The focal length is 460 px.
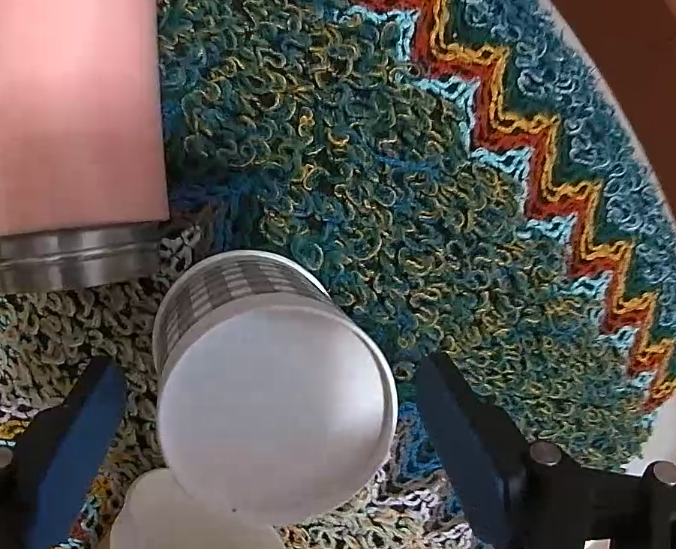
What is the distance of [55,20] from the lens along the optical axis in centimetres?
8.6

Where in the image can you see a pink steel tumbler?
(66, 97)

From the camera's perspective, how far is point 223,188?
0.159 m

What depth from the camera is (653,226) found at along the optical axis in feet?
0.692

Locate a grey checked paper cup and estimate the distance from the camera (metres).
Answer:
(258, 368), 0.094 metres

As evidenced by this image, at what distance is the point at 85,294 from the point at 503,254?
0.545 ft

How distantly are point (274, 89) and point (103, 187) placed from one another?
8.4 cm

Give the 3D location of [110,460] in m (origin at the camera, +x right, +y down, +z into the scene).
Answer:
(-0.088, 0.077, 0.159)

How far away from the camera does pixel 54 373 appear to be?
0.150m

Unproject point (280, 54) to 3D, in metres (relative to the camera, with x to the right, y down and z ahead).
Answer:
(-0.020, -0.082, 0.158)

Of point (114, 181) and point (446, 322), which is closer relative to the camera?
point (114, 181)

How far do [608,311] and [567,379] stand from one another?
4.0 centimetres

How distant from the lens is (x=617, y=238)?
8.03 inches

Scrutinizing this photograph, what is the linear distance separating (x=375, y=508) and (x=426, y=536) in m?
0.036

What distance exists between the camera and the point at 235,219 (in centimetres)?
16.1

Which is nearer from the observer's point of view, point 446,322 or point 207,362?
point 207,362

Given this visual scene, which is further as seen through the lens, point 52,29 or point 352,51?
point 352,51

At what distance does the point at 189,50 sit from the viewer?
0.150m

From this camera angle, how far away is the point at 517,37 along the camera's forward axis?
7.11 inches
